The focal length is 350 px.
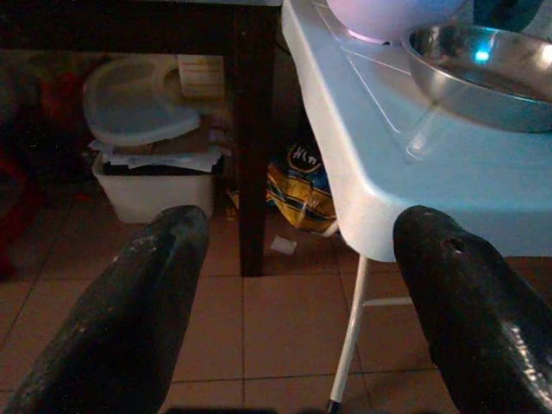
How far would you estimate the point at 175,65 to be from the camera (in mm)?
1096

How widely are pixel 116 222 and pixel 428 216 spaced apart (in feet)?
3.499

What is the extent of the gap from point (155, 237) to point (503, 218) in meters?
0.164

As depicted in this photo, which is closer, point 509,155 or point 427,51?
point 509,155

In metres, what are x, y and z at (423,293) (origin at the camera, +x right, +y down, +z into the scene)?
(0.033, 0.020, 0.080)

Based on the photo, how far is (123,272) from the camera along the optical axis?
2.57 inches

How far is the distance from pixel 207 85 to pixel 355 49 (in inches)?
29.97

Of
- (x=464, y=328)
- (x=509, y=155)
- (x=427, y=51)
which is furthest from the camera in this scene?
(x=427, y=51)

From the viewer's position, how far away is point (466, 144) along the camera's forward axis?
0.212 meters

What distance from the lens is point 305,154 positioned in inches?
37.56

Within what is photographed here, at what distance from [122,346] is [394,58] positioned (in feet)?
1.056

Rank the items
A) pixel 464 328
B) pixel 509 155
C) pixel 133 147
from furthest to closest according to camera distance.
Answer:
1. pixel 133 147
2. pixel 509 155
3. pixel 464 328

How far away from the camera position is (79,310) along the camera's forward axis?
6.0 centimetres

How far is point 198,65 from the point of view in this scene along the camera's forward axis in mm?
959

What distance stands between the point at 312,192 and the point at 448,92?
0.679 meters

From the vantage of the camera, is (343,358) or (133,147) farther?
(133,147)

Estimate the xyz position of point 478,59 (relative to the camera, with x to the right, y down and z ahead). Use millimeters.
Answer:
(164, -122, 289)

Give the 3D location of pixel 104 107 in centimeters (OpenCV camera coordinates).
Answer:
(-47.7, -27.0, 95.4)

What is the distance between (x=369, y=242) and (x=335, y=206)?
3.7 centimetres

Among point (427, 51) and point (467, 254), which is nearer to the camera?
point (467, 254)

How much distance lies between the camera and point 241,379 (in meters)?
0.766

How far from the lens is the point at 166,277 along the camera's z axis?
0.069m

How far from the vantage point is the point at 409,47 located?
0.252 metres
